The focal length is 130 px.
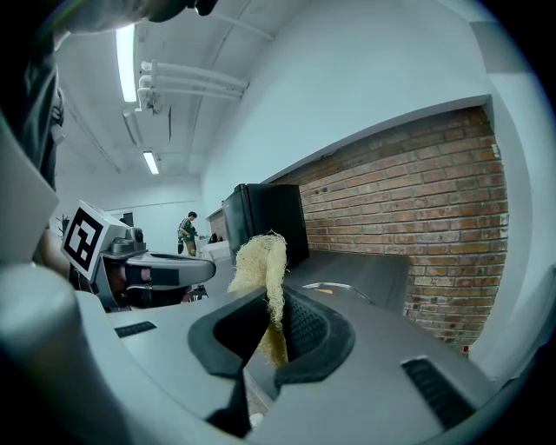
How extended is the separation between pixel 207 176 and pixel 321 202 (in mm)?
3377

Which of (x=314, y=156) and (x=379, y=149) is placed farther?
(x=314, y=156)

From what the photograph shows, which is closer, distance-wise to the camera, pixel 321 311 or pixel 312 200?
pixel 321 311

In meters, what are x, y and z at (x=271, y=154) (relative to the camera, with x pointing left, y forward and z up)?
(0.042, 1.068, 0.564)

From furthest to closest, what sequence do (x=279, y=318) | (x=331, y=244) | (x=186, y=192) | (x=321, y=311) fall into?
1. (x=186, y=192)
2. (x=331, y=244)
3. (x=279, y=318)
4. (x=321, y=311)

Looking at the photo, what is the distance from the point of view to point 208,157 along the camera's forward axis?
10.050 ft

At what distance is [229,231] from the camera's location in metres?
0.804

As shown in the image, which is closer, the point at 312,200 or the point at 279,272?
the point at 279,272

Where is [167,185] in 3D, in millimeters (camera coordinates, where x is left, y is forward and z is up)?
(3411, 3340, 1056)

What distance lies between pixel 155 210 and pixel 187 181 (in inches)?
53.00

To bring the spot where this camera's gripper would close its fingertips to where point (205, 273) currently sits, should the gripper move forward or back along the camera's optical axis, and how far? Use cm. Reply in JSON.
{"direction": "forward", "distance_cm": 3.7}

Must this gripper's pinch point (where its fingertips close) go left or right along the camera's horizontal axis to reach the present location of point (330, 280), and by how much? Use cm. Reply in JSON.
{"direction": "right", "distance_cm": 24.5}

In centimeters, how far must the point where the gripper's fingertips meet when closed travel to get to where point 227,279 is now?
71.8

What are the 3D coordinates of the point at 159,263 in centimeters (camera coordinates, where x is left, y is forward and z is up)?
(12.6, 11.0, -4.8)

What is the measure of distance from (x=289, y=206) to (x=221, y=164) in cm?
203.1

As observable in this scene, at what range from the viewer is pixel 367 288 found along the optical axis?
0.388 meters

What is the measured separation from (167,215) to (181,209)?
45.5 centimetres

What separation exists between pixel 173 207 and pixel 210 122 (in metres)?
2.749

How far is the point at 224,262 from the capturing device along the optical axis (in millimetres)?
1066

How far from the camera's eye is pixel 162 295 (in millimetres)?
119

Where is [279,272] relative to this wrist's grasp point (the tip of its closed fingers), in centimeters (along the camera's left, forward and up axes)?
(-0.9, -0.1, 0.8)

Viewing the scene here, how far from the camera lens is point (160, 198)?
319.5cm

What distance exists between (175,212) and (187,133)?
2.368 metres

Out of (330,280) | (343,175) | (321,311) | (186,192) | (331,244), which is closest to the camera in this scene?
(321,311)

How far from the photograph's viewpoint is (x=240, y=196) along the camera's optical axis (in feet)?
1.952

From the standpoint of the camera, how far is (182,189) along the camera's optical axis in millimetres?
3592

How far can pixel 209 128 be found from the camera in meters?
2.218
